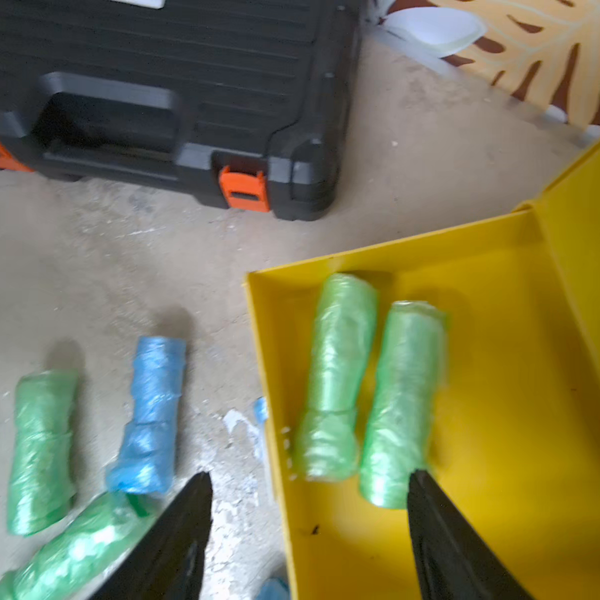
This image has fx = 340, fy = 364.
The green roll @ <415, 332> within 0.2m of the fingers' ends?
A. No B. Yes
B. Yes
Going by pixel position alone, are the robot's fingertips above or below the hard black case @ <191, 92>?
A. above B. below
B. below
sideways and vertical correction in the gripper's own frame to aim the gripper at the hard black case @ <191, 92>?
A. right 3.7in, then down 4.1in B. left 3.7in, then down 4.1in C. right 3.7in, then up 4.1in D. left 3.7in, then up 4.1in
D. left 3.7in, then up 4.1in
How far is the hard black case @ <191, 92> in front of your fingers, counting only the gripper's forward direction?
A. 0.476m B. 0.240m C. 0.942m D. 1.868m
B. 0.240m
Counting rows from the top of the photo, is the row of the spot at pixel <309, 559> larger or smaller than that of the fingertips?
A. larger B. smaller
A. larger
